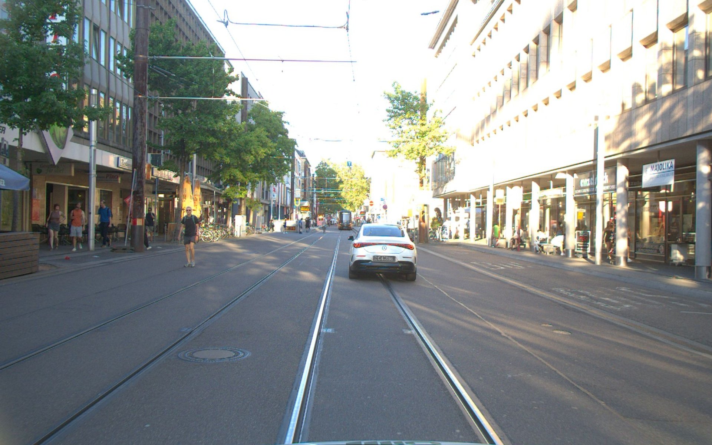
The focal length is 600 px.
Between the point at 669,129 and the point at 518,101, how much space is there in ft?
55.5

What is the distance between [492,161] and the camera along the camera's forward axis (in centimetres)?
3936

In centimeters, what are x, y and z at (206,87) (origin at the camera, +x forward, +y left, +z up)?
(3011, 781, 630)

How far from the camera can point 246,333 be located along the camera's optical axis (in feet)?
26.6

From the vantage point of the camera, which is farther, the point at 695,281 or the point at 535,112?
the point at 535,112

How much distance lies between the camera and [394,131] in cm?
4554

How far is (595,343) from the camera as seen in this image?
321 inches

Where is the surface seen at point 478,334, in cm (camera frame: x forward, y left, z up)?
(840, -164, -155)

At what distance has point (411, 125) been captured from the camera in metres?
45.7

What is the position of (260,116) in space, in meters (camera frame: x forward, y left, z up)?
(55.77, 9.43, 9.12)

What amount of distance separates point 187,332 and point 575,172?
890 inches

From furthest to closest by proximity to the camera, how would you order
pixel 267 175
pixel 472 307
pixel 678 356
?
pixel 267 175 > pixel 472 307 > pixel 678 356

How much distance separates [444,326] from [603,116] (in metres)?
16.6

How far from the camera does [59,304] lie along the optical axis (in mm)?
10366

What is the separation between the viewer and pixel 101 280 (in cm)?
1404

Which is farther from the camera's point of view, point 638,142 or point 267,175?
point 267,175

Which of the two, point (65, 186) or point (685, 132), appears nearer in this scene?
point (685, 132)

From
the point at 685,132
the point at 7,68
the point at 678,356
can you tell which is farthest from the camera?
the point at 685,132

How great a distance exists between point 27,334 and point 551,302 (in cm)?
964

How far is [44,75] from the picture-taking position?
51.6 ft

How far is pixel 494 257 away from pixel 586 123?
6.91m

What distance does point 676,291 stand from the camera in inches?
570

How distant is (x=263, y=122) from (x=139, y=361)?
163 ft
